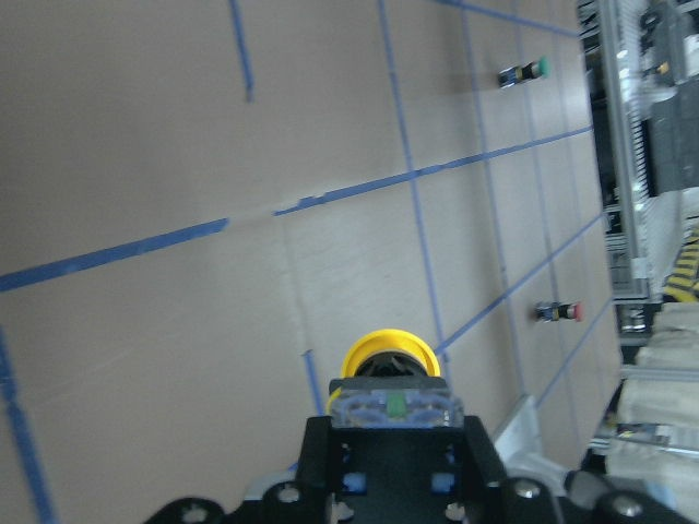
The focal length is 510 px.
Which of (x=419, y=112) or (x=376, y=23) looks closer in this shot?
(x=376, y=23)

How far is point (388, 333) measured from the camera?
197 mm

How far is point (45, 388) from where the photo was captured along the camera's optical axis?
321 millimetres

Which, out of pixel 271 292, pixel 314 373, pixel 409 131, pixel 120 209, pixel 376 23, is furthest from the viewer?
pixel 409 131

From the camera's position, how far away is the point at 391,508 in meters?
0.13

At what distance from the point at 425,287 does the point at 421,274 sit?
21mm

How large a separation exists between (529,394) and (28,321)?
85.6cm

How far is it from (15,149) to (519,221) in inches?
32.80

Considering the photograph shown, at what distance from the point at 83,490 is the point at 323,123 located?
39.2cm

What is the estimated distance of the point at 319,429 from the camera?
0.14 metres

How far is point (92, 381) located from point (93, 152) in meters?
0.16

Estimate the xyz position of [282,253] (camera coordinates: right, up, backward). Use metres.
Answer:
(-0.072, 0.007, -0.489)

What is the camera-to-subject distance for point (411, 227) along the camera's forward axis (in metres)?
0.67

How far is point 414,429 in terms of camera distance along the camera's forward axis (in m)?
0.13

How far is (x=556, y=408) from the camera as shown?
1077 mm

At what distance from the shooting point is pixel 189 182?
412 mm

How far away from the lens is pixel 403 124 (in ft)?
2.19

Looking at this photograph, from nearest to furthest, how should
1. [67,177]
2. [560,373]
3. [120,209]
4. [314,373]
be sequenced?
[67,177]
[120,209]
[314,373]
[560,373]

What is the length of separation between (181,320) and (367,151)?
309 millimetres

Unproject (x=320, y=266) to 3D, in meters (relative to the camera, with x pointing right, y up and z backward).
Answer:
(-0.039, -0.006, -0.529)

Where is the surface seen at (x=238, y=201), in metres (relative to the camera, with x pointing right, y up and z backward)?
(-0.105, 0.053, -0.451)
